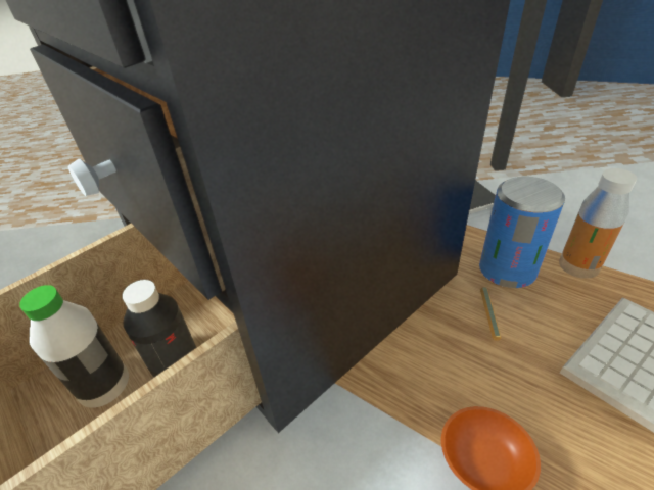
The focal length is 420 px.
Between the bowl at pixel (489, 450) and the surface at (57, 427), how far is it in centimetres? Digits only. 41.0
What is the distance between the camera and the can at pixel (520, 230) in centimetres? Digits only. 47.1
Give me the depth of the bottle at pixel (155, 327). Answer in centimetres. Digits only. 38.4
